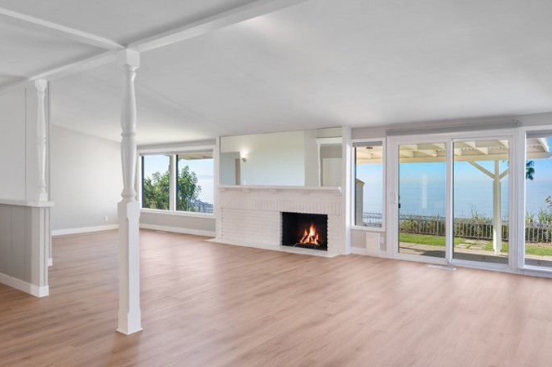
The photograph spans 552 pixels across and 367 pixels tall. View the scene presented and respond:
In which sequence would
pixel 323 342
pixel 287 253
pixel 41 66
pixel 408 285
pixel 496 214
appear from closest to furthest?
pixel 323 342 < pixel 41 66 < pixel 408 285 < pixel 496 214 < pixel 287 253

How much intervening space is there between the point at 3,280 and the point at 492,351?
5337 mm

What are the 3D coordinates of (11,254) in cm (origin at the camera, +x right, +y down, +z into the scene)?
(-325, 87, 485)

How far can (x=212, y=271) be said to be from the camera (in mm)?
5844

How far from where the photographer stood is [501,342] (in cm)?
347

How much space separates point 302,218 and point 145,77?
3946 millimetres

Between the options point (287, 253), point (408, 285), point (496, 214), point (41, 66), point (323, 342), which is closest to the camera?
point (323, 342)

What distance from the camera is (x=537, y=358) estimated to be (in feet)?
10.5

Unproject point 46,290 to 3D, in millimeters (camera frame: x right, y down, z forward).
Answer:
(-2578, 1199, 4448)

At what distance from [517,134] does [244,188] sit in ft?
15.6

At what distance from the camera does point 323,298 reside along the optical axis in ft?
15.0

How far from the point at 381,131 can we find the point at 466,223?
194 centimetres

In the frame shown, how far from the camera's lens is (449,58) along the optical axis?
441 cm

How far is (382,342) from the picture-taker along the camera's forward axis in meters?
3.38

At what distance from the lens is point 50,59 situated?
165 inches

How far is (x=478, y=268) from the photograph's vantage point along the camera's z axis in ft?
20.6

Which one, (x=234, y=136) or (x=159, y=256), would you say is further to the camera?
(x=234, y=136)

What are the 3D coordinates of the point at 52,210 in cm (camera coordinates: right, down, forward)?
(-507, 60, 900)

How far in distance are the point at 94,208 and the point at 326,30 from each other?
804 cm

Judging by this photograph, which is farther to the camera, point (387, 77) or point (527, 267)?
point (527, 267)

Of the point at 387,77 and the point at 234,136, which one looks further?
the point at 234,136

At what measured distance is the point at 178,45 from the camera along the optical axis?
4.59m

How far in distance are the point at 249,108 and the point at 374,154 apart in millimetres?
2310
